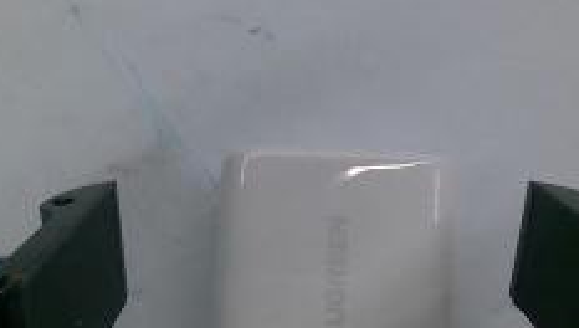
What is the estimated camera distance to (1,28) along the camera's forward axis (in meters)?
0.151

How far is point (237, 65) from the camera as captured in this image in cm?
14.7

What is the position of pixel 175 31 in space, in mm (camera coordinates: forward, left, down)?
(150, 31, -36)

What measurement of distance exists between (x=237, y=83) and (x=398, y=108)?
0.043 m

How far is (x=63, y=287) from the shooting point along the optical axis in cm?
7.8

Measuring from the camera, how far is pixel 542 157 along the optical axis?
0.455 ft

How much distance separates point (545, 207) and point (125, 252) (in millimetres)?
94

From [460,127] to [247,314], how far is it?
7.6cm

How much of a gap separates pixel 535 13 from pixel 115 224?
0.402 ft

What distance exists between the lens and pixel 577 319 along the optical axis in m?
0.087

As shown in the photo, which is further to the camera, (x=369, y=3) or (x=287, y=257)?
(x=369, y=3)

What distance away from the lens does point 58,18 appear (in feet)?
0.497

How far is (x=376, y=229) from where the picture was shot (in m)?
0.104

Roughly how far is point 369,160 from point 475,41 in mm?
62

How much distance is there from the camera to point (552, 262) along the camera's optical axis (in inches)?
3.72

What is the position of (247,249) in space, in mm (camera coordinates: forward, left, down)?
(104, 8, 17)

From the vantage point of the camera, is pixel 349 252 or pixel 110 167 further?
pixel 110 167

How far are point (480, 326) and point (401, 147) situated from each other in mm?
47

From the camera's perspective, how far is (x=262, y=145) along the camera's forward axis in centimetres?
14.0

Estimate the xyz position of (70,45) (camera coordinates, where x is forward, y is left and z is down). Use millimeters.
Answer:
(149, 60, -32)

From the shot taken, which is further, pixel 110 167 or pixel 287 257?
pixel 110 167
